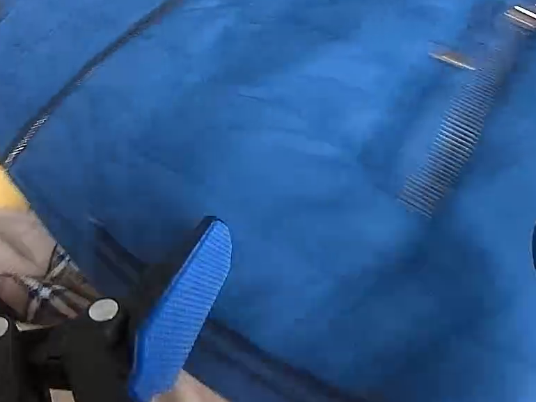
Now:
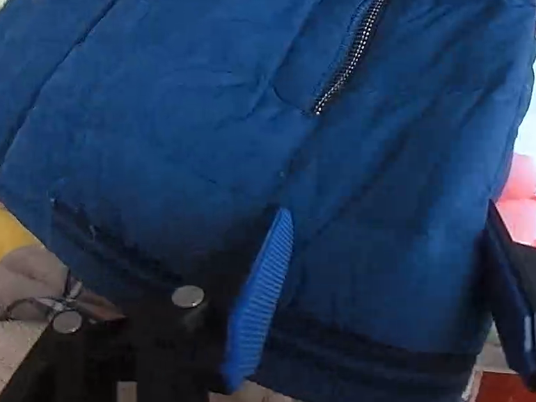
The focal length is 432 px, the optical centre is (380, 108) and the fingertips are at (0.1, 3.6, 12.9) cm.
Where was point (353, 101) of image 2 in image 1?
[457, 208]
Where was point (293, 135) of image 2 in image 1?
[392, 230]
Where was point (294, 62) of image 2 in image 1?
[395, 147]
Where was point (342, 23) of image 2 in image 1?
[444, 114]
